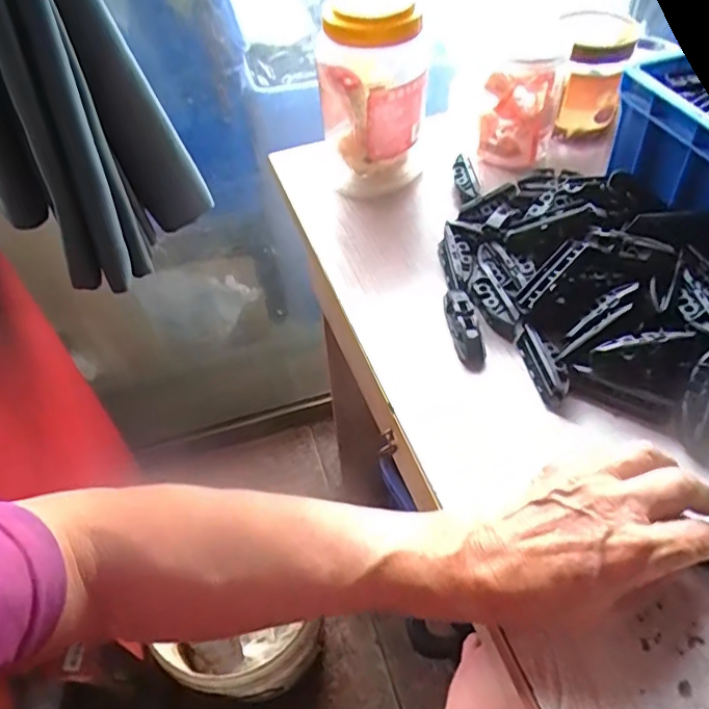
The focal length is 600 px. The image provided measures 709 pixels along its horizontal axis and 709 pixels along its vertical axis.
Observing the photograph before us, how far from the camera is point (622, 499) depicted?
1.025ft

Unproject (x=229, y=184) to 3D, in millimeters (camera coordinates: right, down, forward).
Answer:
(-203, -275, 975)

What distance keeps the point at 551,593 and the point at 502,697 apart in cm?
27.5

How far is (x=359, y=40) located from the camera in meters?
0.49

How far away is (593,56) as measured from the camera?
1.849 ft

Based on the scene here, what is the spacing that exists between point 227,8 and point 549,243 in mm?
695

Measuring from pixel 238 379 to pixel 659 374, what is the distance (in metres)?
1.13

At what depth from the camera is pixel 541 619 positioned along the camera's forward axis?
31.2cm

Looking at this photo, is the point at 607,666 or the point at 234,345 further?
the point at 234,345

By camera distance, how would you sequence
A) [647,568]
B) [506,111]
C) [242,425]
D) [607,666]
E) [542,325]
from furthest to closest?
[242,425], [506,111], [542,325], [607,666], [647,568]

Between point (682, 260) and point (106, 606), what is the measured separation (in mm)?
451

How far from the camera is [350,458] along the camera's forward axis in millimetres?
1005

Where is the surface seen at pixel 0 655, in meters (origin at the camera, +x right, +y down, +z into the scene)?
(-0.153, 0.130, 0.261)

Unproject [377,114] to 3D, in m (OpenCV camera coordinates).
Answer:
(0.021, -0.210, 0.529)

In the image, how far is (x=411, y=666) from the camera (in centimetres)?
97.5

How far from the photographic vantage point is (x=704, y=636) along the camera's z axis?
1.094 ft

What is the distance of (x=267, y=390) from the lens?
1.46 metres

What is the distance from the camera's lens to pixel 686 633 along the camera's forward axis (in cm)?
33.5

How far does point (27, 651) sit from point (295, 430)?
3.436 ft

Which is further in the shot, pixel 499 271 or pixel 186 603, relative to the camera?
pixel 499 271

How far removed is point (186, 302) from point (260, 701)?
2.553ft

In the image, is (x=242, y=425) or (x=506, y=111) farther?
(x=242, y=425)

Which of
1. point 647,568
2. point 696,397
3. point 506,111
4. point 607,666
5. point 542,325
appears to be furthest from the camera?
point 506,111
